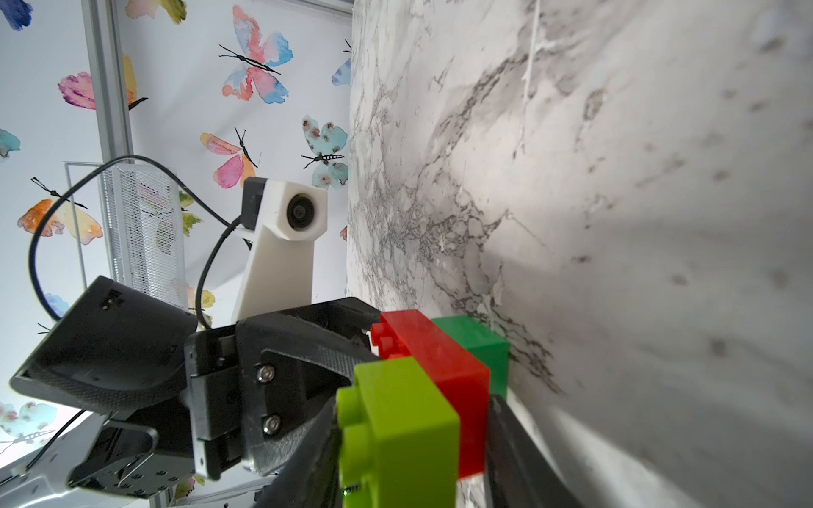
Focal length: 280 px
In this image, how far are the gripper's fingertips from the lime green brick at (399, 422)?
Approximately 34 mm
